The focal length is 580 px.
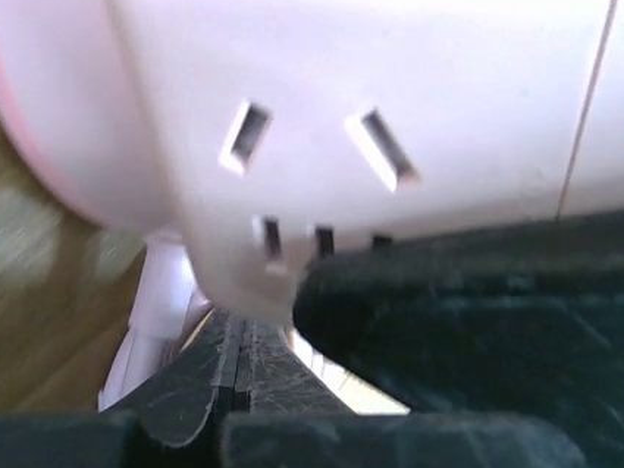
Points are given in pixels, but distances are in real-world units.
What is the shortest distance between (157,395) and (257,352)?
2.4cm

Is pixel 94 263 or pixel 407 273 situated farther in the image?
pixel 94 263

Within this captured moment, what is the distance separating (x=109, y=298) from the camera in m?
0.121

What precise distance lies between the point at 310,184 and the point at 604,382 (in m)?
0.032

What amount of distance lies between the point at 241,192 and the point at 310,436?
3.7cm

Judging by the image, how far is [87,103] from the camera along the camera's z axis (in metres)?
0.078

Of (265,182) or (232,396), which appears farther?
(232,396)

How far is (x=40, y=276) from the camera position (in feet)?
0.342

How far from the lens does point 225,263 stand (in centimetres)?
7.4

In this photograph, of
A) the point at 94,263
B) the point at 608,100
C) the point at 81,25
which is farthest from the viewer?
the point at 94,263

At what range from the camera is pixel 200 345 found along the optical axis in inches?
4.15

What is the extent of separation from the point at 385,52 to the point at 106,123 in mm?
46

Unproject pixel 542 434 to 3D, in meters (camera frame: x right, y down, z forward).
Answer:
(0.013, 0.012, 0.034)

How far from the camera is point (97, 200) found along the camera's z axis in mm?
93

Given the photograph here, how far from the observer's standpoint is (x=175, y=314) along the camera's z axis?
126 millimetres

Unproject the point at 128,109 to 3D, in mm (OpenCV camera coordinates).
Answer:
(-25, -17, 78)

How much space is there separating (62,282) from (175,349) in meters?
0.030

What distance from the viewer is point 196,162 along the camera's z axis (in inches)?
2.53

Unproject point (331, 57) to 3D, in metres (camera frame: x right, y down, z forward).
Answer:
(0.002, -0.016, 0.052)

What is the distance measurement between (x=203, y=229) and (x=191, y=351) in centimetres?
3.9

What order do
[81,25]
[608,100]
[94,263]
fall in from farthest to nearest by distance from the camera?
[94,263]
[81,25]
[608,100]

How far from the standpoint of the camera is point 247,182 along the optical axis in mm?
64

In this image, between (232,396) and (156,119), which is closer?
(156,119)
